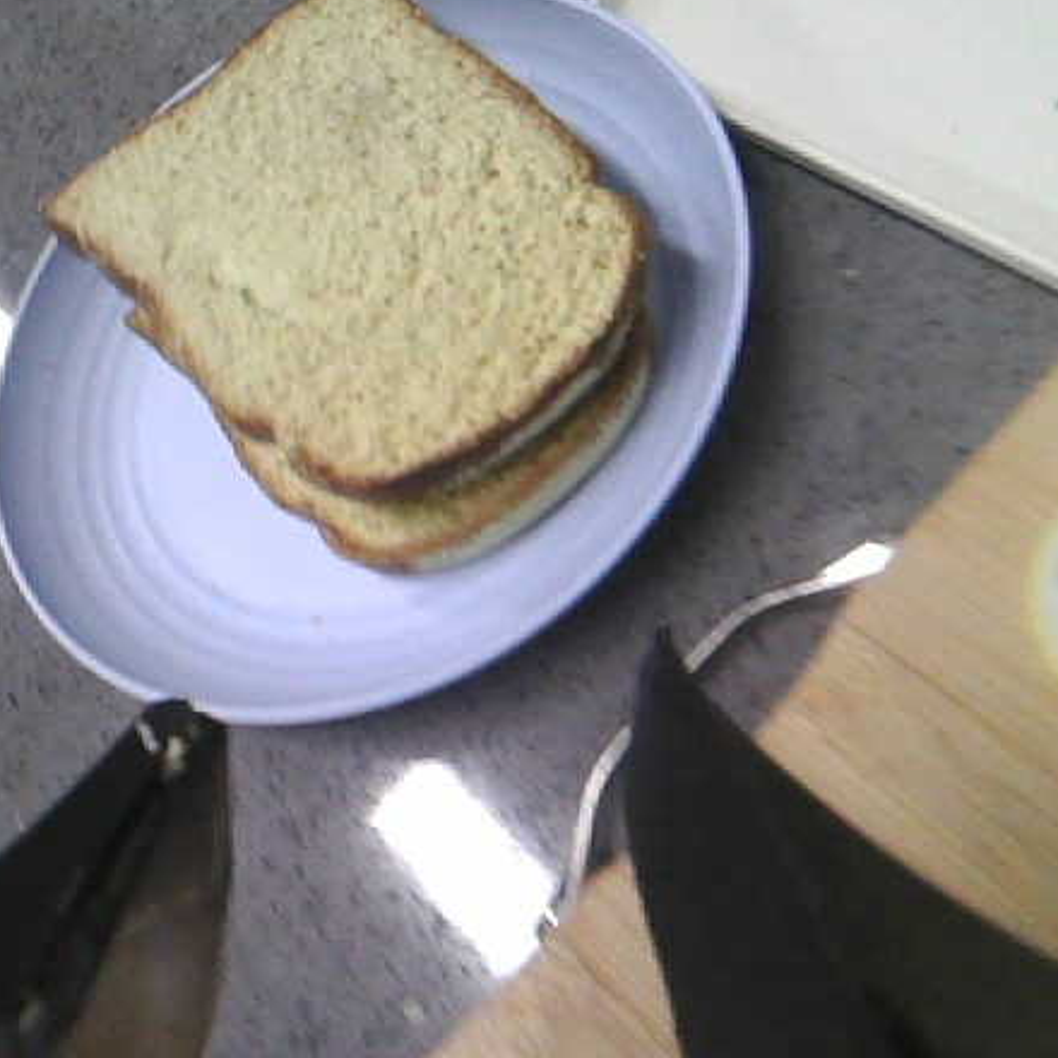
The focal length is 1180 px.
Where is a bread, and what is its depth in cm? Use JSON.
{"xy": [373, 251], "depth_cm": 28.3}
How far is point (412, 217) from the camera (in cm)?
28.3
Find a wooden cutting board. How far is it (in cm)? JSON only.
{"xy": [929, 722], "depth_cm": 23.3}
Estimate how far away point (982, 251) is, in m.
0.270
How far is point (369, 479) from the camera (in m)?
0.262
